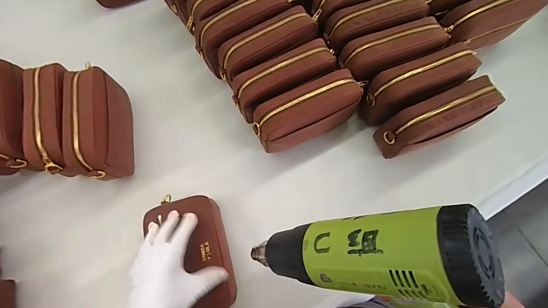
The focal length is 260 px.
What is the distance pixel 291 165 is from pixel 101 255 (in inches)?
15.55

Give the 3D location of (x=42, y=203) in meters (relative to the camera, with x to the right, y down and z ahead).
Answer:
(-0.449, 0.096, 0.500)

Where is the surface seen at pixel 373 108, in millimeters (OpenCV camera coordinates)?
(180, -82, 466)

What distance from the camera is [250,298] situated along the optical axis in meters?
0.463

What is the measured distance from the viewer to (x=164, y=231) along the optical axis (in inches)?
15.56

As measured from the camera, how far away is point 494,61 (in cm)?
61.1

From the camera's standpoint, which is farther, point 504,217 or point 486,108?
point 504,217

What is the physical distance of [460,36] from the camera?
0.466 meters

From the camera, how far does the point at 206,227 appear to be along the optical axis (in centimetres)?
42.0

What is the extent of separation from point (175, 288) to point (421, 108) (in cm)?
44.6

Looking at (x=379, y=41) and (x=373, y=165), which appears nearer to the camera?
(x=379, y=41)

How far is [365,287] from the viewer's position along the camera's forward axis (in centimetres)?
22.1

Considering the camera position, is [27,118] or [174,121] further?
[174,121]

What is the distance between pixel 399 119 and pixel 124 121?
509 mm

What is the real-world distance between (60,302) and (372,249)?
1.803 feet

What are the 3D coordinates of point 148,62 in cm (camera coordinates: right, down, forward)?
(-28.9, -21.1, 59.3)

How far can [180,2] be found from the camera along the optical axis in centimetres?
50.1

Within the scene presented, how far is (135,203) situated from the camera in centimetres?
51.1

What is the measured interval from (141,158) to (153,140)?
4.4cm

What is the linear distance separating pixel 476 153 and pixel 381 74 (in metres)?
0.255

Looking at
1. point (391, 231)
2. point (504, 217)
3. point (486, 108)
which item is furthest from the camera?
point (504, 217)

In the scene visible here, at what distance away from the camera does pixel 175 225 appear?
1.324 feet

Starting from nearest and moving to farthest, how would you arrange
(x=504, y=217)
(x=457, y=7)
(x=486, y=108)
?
(x=486, y=108) → (x=457, y=7) → (x=504, y=217)
